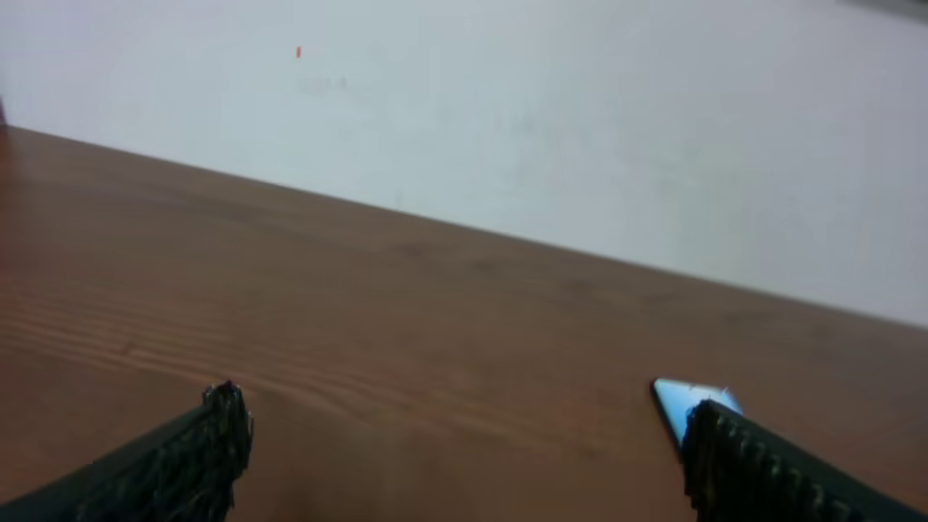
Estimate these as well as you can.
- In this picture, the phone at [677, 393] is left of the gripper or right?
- right
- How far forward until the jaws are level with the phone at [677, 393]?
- ~24.1 cm
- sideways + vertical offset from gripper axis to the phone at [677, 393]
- 18.0 cm to the right, 20.7 cm down
